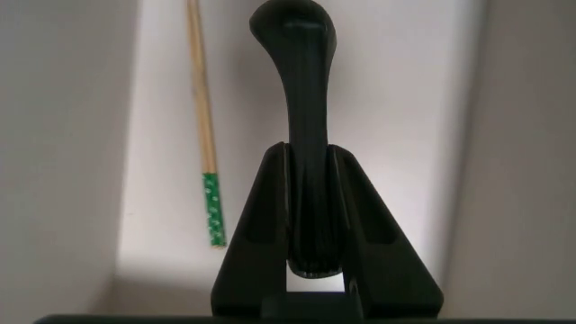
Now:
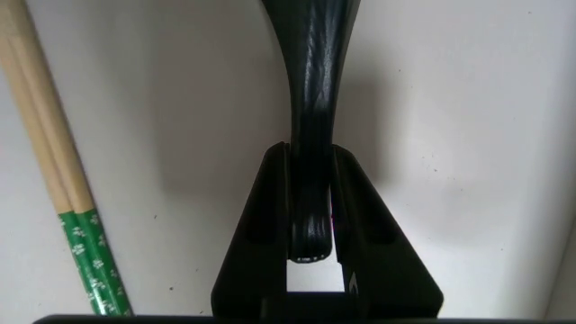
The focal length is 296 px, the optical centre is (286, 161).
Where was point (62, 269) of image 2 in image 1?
[192, 204]
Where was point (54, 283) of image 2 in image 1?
[187, 211]
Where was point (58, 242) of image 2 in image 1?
[193, 190]
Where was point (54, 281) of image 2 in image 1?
[187, 210]
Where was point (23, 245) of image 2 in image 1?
[178, 189]
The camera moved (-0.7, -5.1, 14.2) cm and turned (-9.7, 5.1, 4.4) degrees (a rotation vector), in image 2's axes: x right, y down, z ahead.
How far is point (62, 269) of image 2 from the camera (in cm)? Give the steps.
Same point in image 1: (192, 204)
Lens distortion: small
Without the rotation = (192, 204) rotated by (9.7, -5.1, -4.4) degrees = (165, 162)
Parallax in y = 162 - 269 = -107 px
Pixels from centre = 162 - 161 = 1 px
Depth = (focal length * move down - pixels from centre * move ahead) / parallax = (296 * (-5.1) - 1 * 14.2) / (-107) = (-1509.6 - 14.2) / (-107) = -1523.8 / (-107) = 14.2 cm
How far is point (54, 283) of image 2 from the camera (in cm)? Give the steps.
Same point in image 1: (187, 211)
Lens distortion: small
Without the rotation = (187, 211) rotated by (9.7, -5.1, -4.4) degrees = (161, 170)
Parallax in y = 170 - 283 = -113 px
Pixels from centre = 170 - 161 = 9 px
Depth = (focal length * move down - pixels from centre * move ahead) / parallax = (296 * (-5.1) - 9 * 14.2) / (-113) = (-1509.6 - 127.8) / (-113) = -1637.4 / (-113) = 14.5 cm
